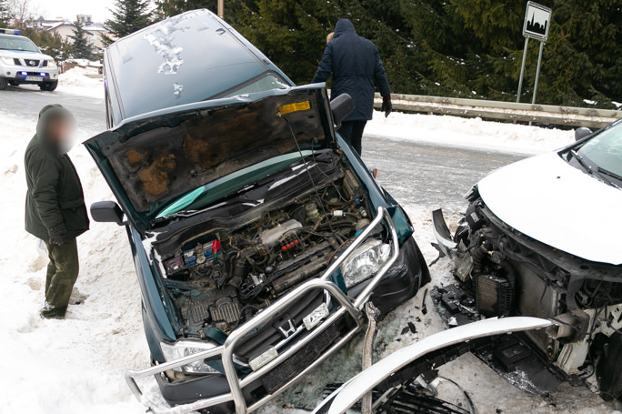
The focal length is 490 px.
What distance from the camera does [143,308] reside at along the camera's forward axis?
3.25m

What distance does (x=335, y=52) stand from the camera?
5.67m

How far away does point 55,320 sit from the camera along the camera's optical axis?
4.33m

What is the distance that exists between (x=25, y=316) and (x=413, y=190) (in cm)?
461

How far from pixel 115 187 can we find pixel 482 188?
251cm

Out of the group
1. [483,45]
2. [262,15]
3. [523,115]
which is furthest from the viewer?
[262,15]

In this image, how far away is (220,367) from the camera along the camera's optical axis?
107 inches

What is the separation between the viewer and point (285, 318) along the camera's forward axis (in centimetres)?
292

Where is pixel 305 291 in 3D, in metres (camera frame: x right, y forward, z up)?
(-0.03, 2.78, -0.48)

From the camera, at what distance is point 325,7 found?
16.6 m

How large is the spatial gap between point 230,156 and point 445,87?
41.1ft

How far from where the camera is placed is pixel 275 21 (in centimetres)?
1797

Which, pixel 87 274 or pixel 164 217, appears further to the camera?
pixel 87 274

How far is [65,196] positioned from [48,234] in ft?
1.26

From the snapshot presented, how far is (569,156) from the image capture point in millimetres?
3510

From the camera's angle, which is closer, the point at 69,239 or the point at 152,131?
the point at 152,131

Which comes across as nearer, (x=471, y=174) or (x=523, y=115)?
(x=471, y=174)

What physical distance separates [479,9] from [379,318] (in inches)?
483

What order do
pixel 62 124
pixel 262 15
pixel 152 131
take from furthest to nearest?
pixel 262 15 → pixel 62 124 → pixel 152 131

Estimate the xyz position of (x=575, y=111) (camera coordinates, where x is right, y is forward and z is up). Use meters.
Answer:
(5.78, 10.69, 2.09)

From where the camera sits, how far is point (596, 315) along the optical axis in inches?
98.8

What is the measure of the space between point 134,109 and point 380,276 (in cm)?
229

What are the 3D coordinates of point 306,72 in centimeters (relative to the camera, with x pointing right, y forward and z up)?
(-16, 1907, 524)
